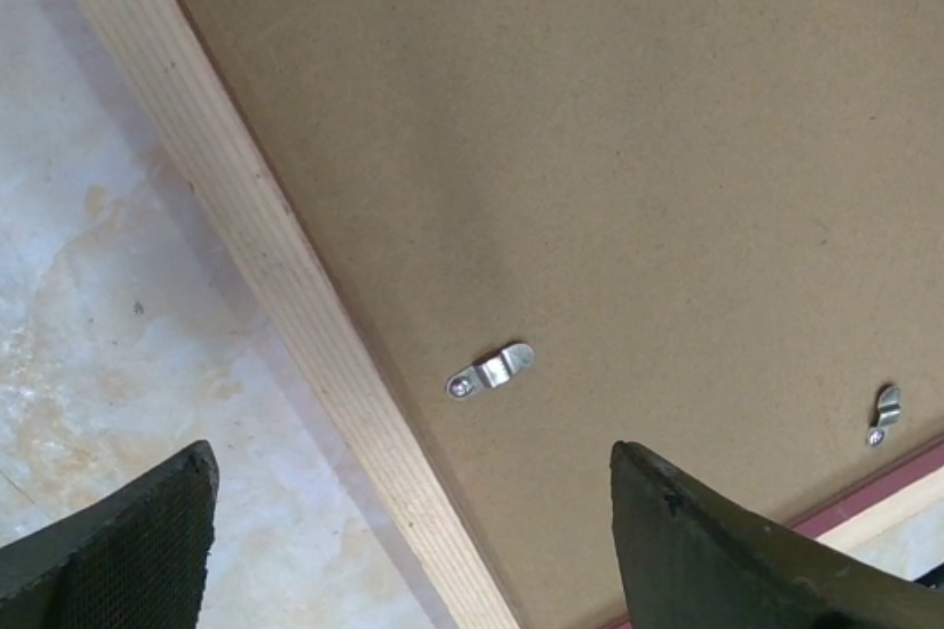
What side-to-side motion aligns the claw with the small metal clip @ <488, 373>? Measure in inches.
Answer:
0.8 inches to the right, more or less.
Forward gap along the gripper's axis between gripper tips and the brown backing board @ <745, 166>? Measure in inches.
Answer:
The brown backing board @ <745, 166> is 3.5 inches ahead.
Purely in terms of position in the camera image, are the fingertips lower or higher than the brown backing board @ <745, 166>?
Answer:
The fingertips are lower in the camera image.
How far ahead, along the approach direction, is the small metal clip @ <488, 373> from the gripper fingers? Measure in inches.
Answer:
It's 1.9 inches.
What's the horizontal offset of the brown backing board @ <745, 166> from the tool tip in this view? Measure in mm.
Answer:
Just about 86 millimetres to the right.
